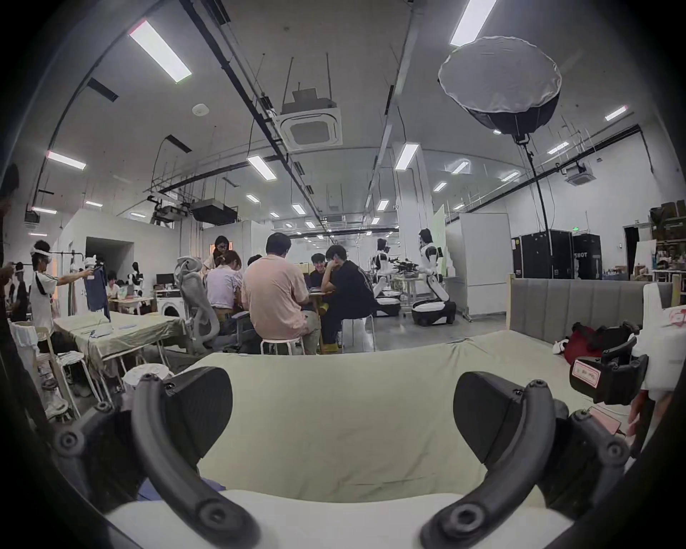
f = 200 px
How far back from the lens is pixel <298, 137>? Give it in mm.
2671 millimeters
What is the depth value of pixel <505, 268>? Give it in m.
2.759 meters
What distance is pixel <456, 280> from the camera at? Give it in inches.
131.4 inches
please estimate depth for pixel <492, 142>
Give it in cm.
444.3 centimeters
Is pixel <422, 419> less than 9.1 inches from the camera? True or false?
False
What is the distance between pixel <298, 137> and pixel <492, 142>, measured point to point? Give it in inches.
242.7 inches
